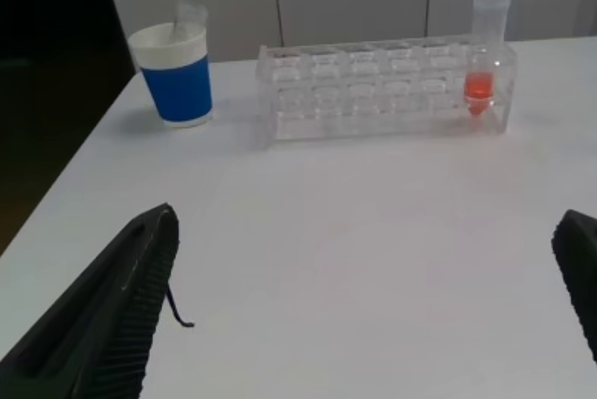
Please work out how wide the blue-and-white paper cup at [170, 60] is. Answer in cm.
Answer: 6.3cm
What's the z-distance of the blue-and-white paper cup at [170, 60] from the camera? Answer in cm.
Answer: 48.2cm
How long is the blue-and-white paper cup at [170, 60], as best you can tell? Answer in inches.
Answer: 4.3in
